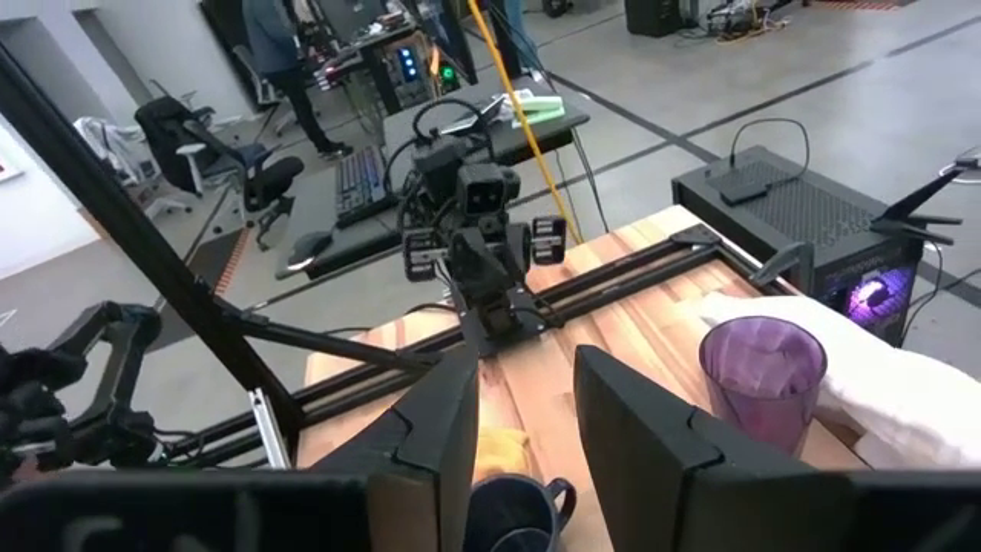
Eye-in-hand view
If the gripper were to line up with the purple tumbler, would it shift left or right? Tell me briefly.
Answer: Horizontally, the purple tumbler is offset from the gripper to the right.
Can you tell me the distance from the gripper's fingers to the cup at column 515, row 520? Give it in metres. Tell me briefly.
Answer: Straight-line range from the fingertips to the cup at column 515, row 520: 0.437m.
